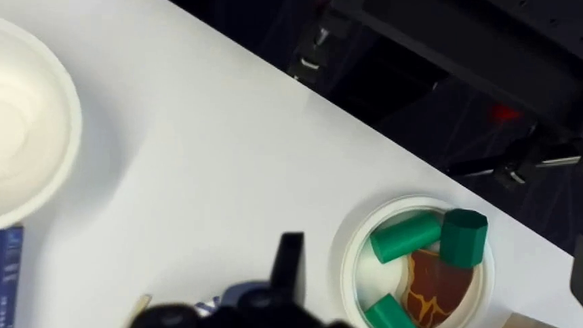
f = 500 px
Question: Can you tell how far the desk @ (198, 172) is from the camera? Roughly is fine. Don't use digits.
Answer: Forty-four centimetres.

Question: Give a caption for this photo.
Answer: A robot's view of a white table with pale bowls, one of them holding several small objects.

Question: Could you tell me how far apart the dark green block @ (464, 239) and the round dish @ (347, 274) really are? Roughly is fine. Don't use digits.
Answer: Eleven centimetres.

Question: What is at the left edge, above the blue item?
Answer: It is a white bowl, partly cut off by the edge of the photo.

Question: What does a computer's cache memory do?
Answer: Stores frequently used data for quick access

Question: Estimate the camera's range to the round dish @ (347, 274). Roughly is fine. Don't use digits.
Answer: Forty-four centimetres.

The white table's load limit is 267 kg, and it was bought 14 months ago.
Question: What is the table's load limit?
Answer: The table's load limit is 267 kg.

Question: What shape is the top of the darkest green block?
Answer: Roughly hexagonal

Question: Find the depth of the green cylinder @ (407, 236). Roughly is fine. Don't use digits.
Answer: Forty-three centimetres.

